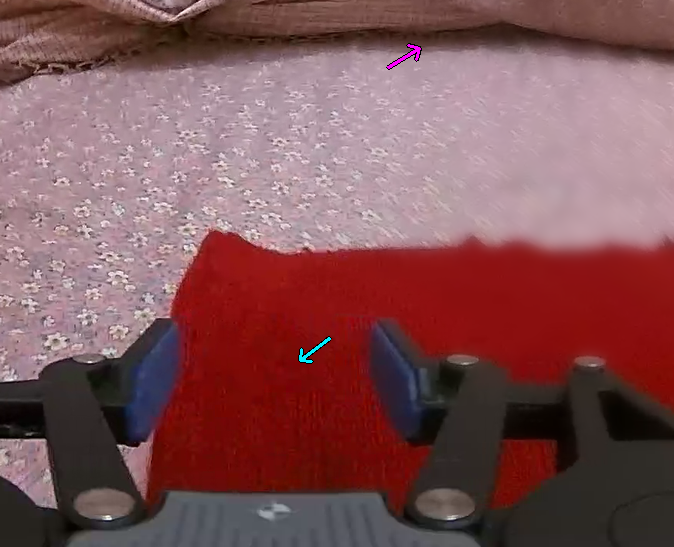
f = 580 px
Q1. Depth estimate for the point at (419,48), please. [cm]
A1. 52.8 centimeters

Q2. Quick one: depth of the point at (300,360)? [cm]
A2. 25.0 centimeters

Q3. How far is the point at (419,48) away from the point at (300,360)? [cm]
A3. 38.9 centimeters

